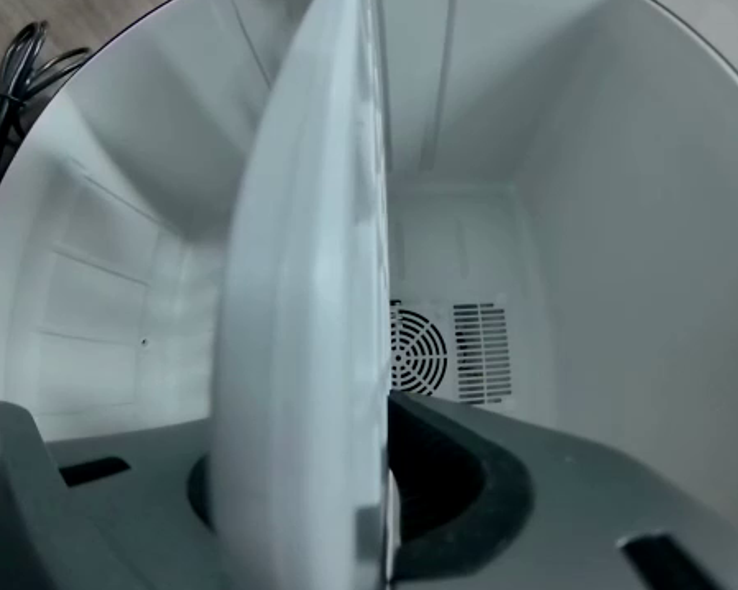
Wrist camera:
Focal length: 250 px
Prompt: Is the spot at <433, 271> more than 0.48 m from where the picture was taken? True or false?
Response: False.

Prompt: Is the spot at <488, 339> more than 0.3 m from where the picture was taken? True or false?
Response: False.

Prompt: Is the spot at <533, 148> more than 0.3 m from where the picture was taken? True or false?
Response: False.

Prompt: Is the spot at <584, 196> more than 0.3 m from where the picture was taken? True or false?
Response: False.

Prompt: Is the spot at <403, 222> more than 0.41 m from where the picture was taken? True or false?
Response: False.

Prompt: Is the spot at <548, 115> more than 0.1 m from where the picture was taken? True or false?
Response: True.

